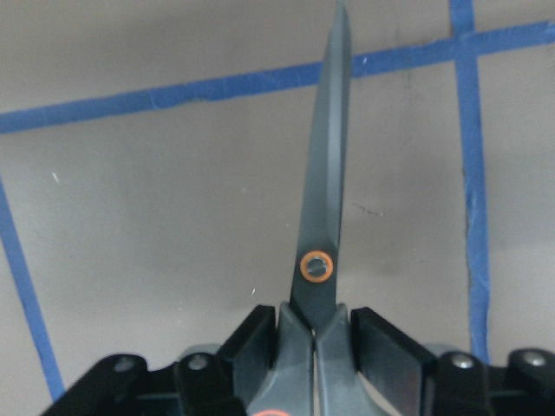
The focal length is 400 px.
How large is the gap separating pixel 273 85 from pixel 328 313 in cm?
11.2

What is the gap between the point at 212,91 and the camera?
0.634ft

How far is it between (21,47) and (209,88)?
0.312 ft

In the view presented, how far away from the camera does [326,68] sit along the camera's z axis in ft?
0.495

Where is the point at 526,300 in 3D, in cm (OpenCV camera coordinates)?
(12.5, 4.7, 20.3)

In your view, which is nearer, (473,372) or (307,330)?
(473,372)

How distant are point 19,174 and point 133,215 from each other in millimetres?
62

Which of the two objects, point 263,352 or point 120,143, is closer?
point 263,352

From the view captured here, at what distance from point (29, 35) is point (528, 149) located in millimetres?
245

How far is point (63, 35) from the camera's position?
0.633 ft

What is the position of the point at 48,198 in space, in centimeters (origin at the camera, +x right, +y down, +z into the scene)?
(-12.0, -0.4, 20.7)

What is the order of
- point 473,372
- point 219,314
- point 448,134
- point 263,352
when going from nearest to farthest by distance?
point 473,372
point 263,352
point 448,134
point 219,314

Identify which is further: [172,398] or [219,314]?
[219,314]

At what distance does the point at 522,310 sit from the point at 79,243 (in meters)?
0.232

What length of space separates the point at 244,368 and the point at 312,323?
3.1 centimetres

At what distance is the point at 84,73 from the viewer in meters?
0.195

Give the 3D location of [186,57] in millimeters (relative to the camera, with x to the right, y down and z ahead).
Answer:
(-45, -71, 191)

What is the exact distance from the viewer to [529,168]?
0.618 feet

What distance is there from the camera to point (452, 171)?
0.196 meters

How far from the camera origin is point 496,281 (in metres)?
0.203

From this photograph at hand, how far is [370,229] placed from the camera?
0.203 meters

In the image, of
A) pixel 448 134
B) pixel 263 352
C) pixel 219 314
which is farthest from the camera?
pixel 219 314

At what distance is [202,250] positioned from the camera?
0.687 ft
